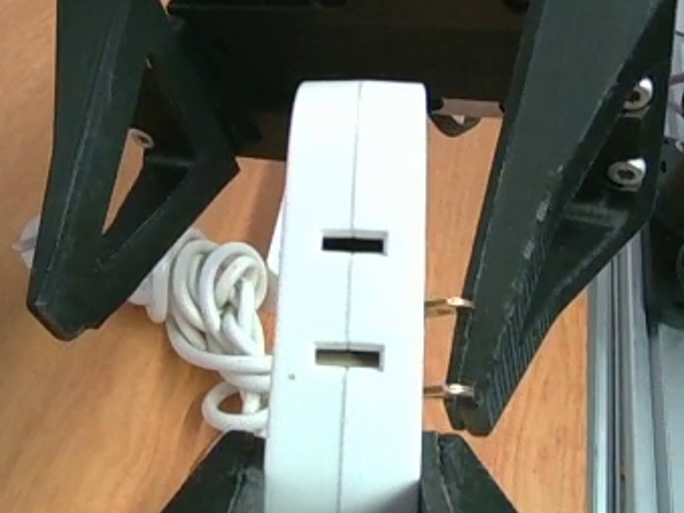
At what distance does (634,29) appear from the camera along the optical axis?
4.86 inches

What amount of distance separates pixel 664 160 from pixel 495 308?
1.717 feet

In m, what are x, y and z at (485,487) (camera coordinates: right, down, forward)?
(0.014, 0.022, 0.077)

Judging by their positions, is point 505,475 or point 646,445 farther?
point 646,445

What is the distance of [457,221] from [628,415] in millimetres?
154

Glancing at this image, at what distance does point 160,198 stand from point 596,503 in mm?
302

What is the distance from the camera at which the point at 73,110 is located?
15.4 cm

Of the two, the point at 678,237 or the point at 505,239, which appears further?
the point at 678,237

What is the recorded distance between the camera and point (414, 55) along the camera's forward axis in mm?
167

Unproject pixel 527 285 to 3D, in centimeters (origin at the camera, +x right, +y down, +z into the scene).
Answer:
(2.9, 0.4, 12.6)

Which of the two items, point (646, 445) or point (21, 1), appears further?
point (21, 1)

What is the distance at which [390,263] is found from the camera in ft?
0.289

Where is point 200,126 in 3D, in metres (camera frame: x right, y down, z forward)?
(-0.034, -0.032, 0.190)

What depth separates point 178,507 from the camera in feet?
0.238

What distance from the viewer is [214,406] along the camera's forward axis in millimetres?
365

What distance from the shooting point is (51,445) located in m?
0.348

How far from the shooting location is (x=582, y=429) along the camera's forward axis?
424 millimetres

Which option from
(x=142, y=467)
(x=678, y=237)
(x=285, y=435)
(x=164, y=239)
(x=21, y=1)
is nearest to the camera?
(x=285, y=435)

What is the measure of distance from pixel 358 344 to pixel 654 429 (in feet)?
1.308

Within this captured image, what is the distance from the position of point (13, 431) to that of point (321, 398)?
30.6 centimetres

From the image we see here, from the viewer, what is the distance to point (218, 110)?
0.197 m

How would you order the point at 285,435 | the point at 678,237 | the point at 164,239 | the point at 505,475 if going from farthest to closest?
the point at 678,237 > the point at 505,475 > the point at 164,239 > the point at 285,435

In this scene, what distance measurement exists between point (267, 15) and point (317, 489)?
11.7cm
